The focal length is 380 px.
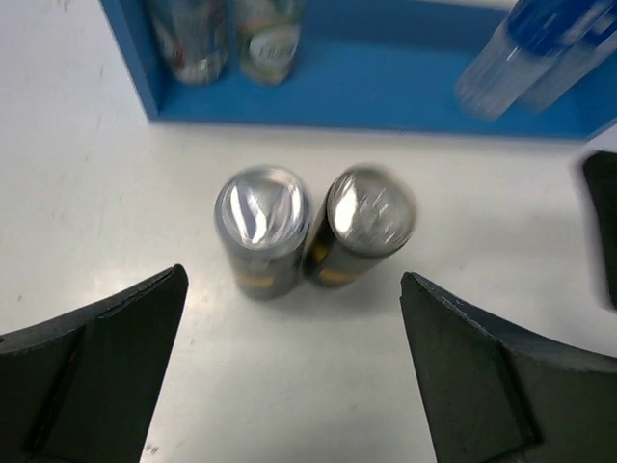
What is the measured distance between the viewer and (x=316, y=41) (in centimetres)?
43.0

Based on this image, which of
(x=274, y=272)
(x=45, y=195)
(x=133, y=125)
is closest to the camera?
(x=274, y=272)

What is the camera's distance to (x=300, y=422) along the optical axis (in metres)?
0.31

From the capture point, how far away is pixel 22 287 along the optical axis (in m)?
0.31

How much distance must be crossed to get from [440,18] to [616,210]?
405 millimetres

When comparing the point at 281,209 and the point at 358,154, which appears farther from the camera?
the point at 358,154

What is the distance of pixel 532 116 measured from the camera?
44.5 centimetres

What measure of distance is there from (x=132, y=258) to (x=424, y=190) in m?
0.30

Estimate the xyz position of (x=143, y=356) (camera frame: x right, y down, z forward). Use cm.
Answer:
(-4.9, 3.7, 11.2)

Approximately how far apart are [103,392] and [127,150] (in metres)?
0.32

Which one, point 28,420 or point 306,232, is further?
point 306,232

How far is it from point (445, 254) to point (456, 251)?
0.042 feet

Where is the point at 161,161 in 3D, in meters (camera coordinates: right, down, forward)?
(-0.142, -0.071, 0.367)

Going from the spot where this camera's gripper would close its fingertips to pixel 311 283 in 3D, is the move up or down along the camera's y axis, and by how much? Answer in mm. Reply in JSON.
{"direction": "down", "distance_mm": 27}

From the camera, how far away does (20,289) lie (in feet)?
1.03

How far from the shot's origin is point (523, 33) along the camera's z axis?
0.33m

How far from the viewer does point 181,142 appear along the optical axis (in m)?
0.38

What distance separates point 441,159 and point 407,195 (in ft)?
0.71

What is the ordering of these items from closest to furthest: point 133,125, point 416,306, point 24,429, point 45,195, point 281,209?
point 24,429
point 416,306
point 281,209
point 45,195
point 133,125

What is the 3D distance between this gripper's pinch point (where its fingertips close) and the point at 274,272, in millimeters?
92

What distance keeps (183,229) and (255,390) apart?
0.516ft

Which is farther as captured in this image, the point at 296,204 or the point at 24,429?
the point at 296,204

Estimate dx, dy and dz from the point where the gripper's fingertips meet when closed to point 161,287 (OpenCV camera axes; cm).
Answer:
(-4.3, 0.0, -2.4)

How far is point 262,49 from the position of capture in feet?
1.13

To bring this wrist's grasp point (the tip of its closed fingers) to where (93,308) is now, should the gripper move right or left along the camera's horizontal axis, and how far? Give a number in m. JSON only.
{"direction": "left", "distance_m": 0.052}

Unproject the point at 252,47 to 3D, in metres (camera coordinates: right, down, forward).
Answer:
(-0.050, -0.171, 0.344)

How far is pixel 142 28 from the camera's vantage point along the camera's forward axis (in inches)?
11.96
